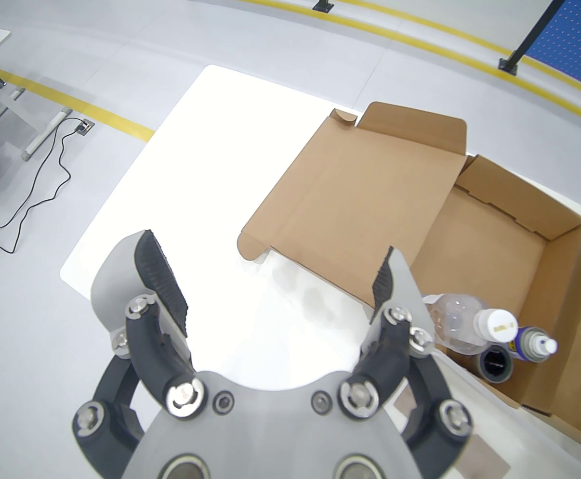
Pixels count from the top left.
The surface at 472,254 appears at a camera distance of 0.40 meters.
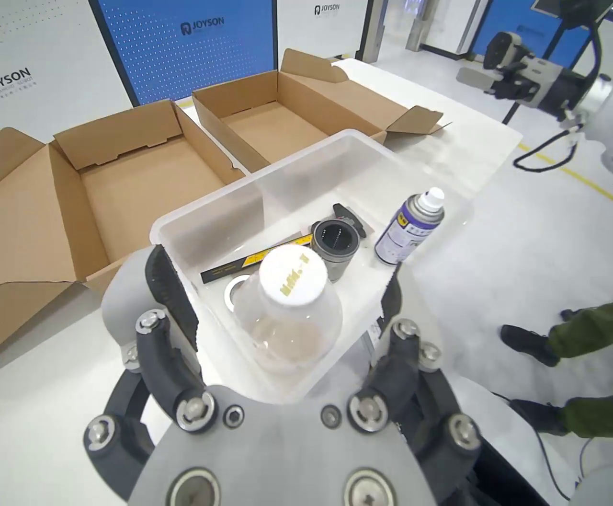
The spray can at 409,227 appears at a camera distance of 0.25 meters.
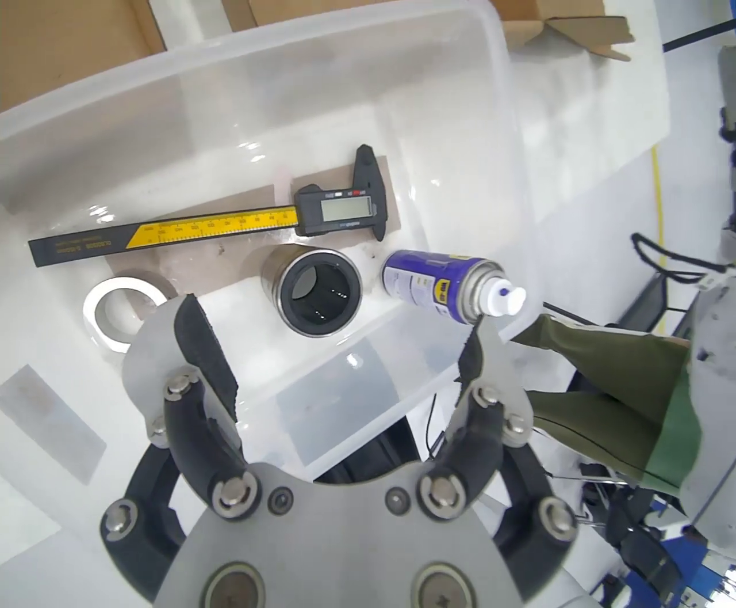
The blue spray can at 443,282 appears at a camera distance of 0.18 meters.
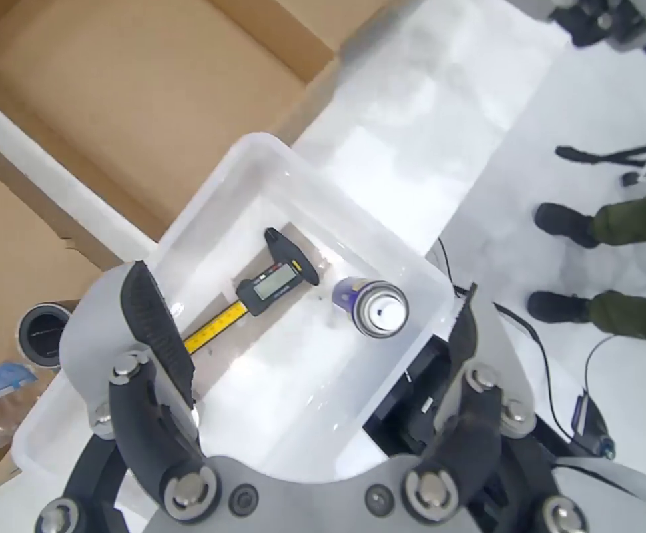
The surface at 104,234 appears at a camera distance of 0.31 meters.
